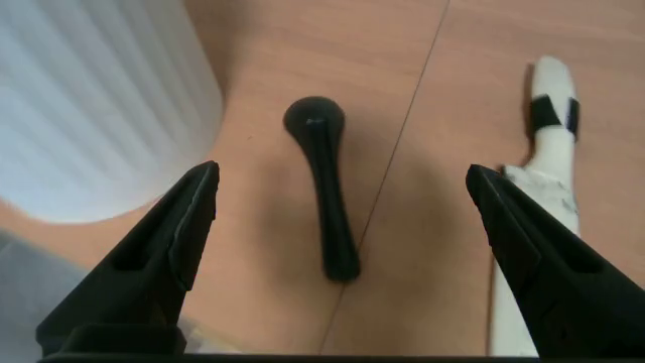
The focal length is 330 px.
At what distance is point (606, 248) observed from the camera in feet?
0.82

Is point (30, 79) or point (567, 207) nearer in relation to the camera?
point (30, 79)

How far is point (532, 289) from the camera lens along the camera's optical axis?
9.4cm

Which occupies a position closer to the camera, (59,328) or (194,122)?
(59,328)

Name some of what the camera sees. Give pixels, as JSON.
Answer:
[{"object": "spoon", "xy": [323, 182]}, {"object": "holder", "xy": [91, 101]}]

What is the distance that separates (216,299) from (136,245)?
15.5cm

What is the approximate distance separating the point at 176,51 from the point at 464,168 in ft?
0.78

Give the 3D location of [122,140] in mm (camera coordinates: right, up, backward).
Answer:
(-111, 23, -185)

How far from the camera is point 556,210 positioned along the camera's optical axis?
25.0 cm

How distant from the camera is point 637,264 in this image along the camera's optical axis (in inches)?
9.66

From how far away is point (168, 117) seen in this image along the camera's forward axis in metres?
0.20

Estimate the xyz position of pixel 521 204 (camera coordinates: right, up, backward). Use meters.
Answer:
(0.063, -0.007, -0.103)

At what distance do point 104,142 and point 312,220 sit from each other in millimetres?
143

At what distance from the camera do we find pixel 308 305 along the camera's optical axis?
22.1 cm

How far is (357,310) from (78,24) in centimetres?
21.1

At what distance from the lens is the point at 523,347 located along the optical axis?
0.659 ft

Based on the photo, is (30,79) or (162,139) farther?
(162,139)

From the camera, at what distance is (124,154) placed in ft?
0.63
